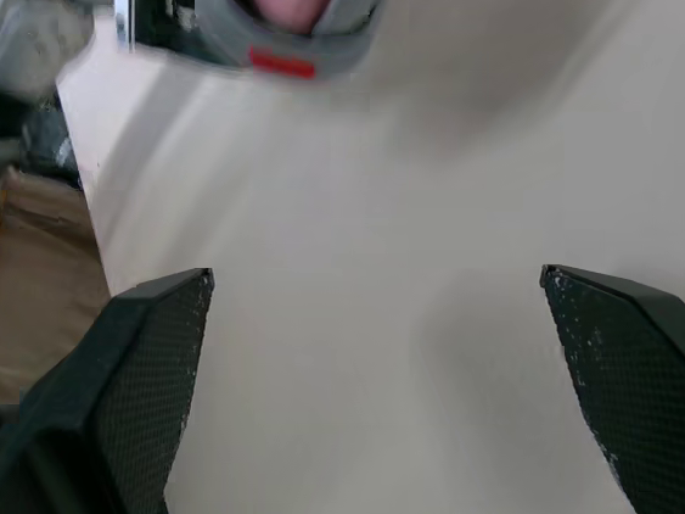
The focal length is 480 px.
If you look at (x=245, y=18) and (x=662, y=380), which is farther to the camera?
(x=245, y=18)

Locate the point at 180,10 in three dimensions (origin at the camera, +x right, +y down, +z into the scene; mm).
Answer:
(-71, -108, 205)

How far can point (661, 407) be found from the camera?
2.65 inches

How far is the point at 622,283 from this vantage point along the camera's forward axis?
84mm

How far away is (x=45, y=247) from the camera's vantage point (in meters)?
0.879

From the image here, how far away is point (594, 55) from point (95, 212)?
0.380 metres

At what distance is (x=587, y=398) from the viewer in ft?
0.289

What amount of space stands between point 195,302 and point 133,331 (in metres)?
0.028

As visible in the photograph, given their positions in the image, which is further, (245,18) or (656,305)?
(245,18)

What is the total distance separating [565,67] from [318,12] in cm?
10.0

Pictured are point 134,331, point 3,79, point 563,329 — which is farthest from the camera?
point 3,79

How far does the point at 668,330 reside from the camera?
0.223 feet

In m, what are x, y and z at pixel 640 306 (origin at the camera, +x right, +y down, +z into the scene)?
(0.046, 0.008, 0.073)

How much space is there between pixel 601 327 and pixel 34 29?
265 mm

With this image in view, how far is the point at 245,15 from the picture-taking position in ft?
0.376

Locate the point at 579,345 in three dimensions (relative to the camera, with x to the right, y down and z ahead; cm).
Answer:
(4.5, 1.7, 9.1)

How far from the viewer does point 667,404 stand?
66 mm

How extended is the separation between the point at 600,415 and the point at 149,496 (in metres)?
0.074

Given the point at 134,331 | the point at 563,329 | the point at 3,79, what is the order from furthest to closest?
the point at 3,79 → the point at 563,329 → the point at 134,331

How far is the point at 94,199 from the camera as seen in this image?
0.408m

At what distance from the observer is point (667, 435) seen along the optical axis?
66 mm

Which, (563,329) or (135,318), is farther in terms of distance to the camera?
(563,329)

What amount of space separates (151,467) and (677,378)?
74mm
